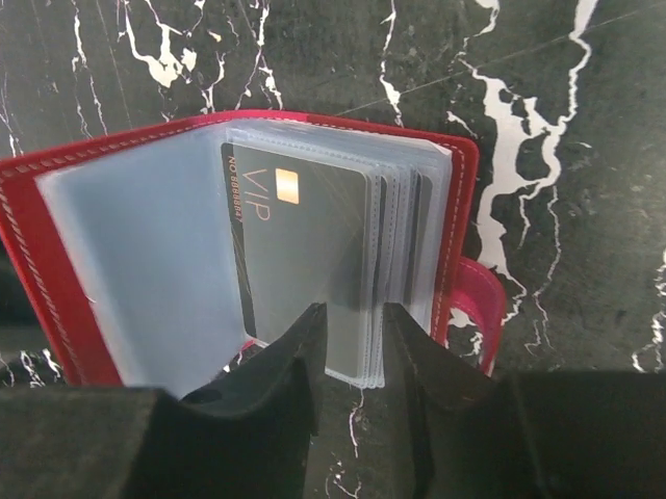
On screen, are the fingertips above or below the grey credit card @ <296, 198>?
below

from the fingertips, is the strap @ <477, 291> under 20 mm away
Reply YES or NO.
NO

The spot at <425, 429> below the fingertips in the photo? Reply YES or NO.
YES

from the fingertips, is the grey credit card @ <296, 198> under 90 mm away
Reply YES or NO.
YES

